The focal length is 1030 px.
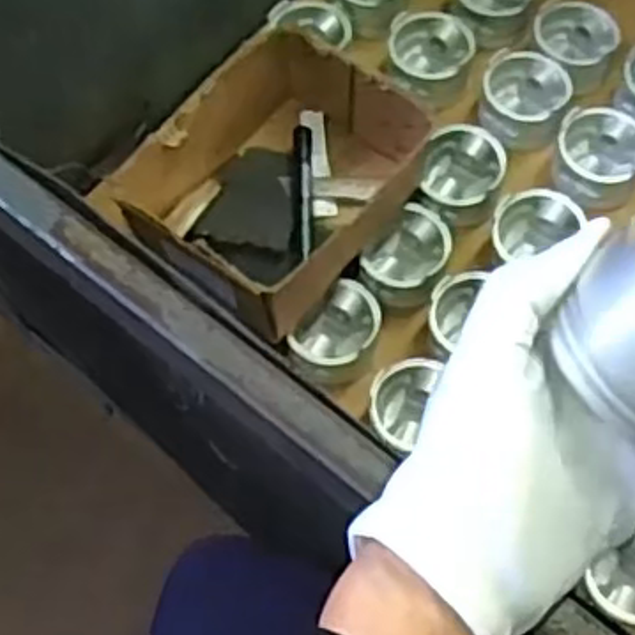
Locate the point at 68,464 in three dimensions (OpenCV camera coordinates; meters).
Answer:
(-0.265, 0.157, 1.115)

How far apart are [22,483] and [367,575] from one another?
85.2cm

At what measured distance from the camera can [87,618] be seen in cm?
107.1

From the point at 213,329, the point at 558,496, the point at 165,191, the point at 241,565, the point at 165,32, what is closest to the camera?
the point at 558,496

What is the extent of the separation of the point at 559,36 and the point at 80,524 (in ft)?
2.27

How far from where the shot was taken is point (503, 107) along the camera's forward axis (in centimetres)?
91.1

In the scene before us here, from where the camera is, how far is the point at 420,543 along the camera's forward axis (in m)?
0.33

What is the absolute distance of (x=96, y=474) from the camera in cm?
110.9

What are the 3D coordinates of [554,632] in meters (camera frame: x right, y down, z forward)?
(0.085, 0.113, 0.363)

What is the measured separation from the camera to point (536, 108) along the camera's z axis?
0.92 m

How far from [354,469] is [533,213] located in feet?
1.70

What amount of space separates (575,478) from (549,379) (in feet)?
0.12

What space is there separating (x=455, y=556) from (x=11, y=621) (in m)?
0.85

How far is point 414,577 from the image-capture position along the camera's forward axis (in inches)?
12.88

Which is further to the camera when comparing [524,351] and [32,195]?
[32,195]

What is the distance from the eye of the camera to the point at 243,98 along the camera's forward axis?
867 millimetres

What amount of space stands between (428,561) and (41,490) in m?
0.85

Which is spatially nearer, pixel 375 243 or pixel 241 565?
pixel 241 565

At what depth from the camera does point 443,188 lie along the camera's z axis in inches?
34.90

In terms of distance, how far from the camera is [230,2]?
0.97 meters

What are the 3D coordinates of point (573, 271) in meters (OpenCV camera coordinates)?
(0.092, -0.016, 0.365)

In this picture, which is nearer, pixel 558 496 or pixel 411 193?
pixel 558 496

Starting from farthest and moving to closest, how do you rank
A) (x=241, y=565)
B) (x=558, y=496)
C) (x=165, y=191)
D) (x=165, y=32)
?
(x=165, y=32) > (x=165, y=191) > (x=241, y=565) > (x=558, y=496)
